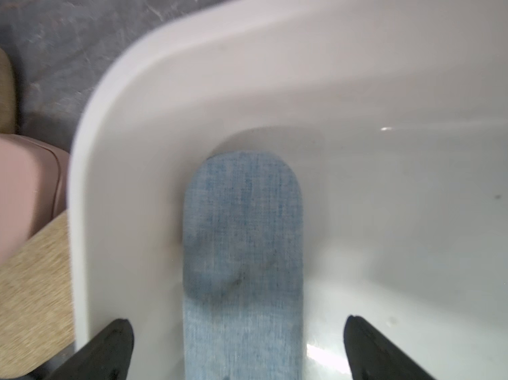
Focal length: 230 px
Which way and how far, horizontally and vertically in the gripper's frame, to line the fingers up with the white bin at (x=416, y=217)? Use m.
Right 0.081 metres, up 0.035 metres
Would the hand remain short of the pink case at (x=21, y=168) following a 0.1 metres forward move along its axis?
No
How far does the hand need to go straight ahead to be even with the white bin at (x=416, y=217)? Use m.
0.028 metres
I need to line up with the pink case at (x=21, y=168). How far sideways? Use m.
Left 0.148 metres
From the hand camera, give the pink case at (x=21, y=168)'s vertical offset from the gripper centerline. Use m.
Up 0.038 metres
